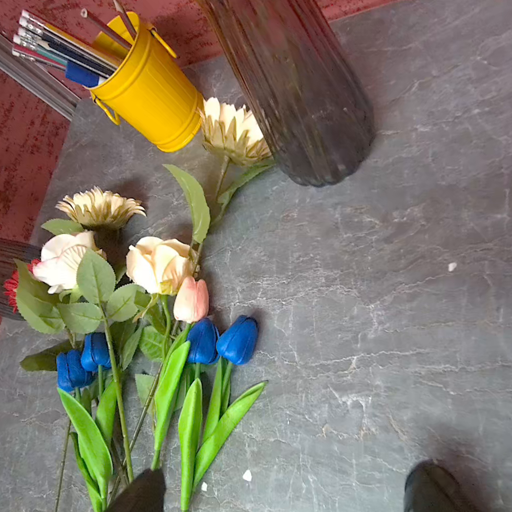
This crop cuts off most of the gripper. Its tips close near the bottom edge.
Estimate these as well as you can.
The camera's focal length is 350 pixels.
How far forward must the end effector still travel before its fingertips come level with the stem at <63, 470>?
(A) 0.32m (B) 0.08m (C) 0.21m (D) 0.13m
C
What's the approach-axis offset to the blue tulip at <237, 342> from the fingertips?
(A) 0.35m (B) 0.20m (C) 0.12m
B
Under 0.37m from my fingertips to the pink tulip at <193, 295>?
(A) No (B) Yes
B
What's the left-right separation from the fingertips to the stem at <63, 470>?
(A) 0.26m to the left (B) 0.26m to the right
A
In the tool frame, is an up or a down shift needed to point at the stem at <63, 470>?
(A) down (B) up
A
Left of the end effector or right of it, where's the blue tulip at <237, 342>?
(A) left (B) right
A
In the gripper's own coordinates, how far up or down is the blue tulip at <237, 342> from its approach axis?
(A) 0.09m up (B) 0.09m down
B
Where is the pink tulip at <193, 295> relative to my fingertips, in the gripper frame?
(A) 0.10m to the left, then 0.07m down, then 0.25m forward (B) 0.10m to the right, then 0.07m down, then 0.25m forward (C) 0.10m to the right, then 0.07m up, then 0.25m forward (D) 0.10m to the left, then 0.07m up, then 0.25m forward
A
